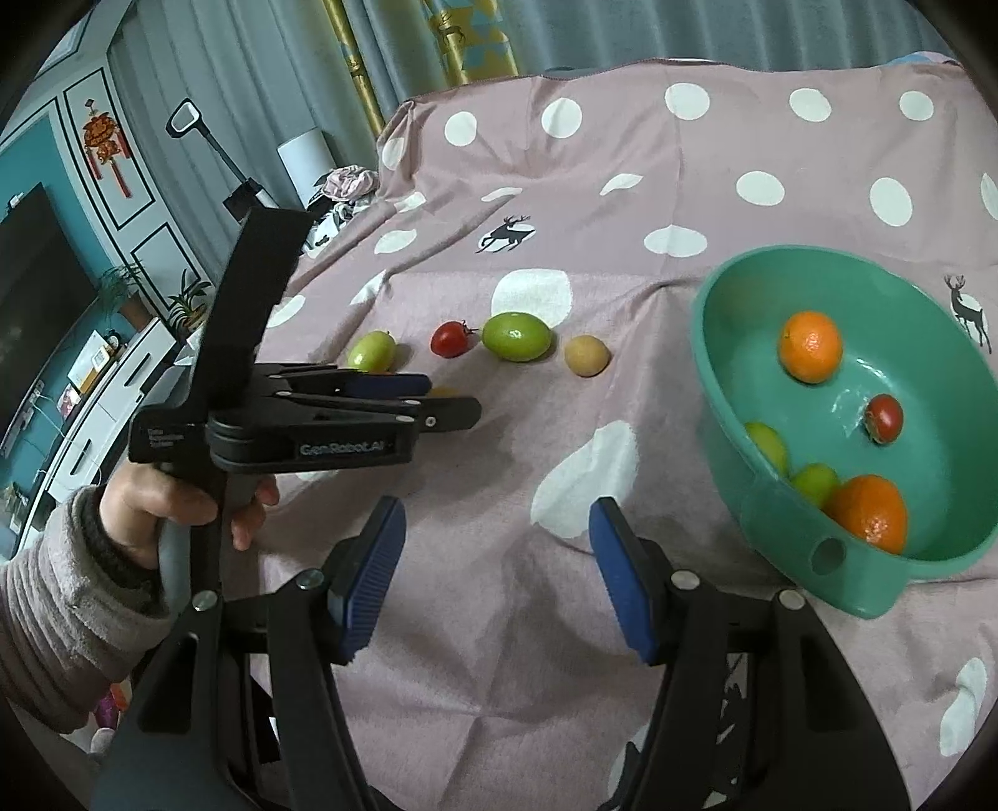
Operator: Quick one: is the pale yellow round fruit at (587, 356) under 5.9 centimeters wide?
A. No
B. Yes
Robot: B.
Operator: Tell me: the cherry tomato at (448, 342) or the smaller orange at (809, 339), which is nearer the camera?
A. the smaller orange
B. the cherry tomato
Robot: A.
